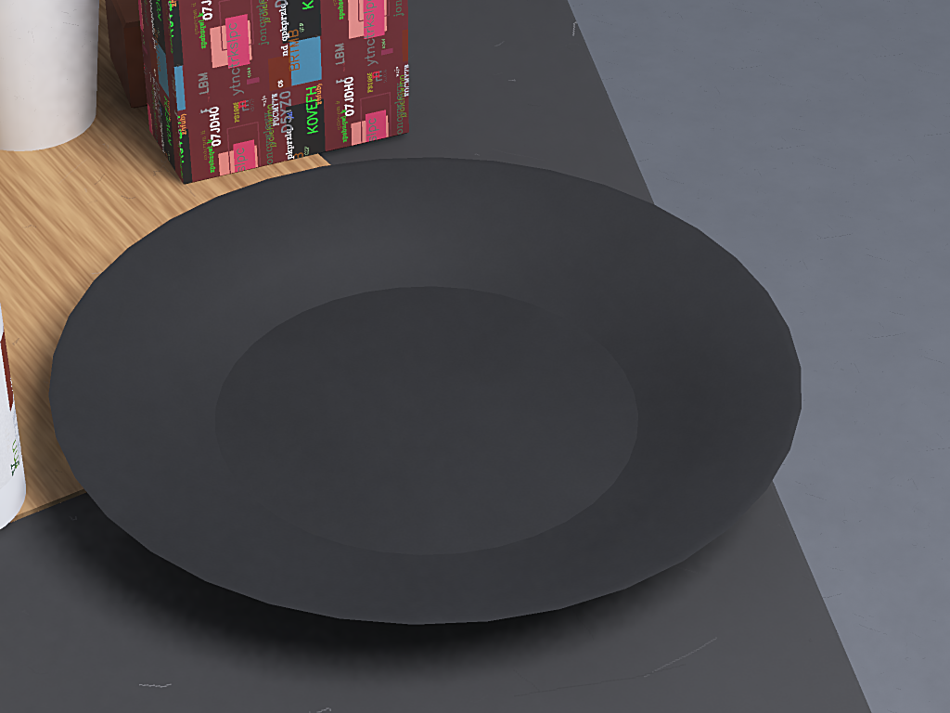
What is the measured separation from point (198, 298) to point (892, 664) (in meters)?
1.262

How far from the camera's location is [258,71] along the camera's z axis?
0.859 m

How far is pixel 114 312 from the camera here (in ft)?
2.547

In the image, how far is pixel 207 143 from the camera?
34.17 inches

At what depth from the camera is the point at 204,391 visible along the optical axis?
768mm

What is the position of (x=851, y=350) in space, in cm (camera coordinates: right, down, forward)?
(37.2, -0.6, 228.4)

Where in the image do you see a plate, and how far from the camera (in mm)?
(425, 390), 772 mm

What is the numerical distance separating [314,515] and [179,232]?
0.454ft

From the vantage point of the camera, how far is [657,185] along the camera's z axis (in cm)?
251.3

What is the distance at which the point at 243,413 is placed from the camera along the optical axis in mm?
761

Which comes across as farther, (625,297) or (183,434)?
(625,297)

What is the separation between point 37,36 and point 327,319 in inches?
6.43

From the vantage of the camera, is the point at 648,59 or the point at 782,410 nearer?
the point at 782,410

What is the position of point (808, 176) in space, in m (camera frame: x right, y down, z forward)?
(0.365, -0.196, 2.530)

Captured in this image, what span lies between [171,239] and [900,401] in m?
1.508

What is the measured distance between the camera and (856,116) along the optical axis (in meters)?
2.629

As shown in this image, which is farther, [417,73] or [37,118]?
[417,73]

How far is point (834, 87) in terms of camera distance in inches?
105.45
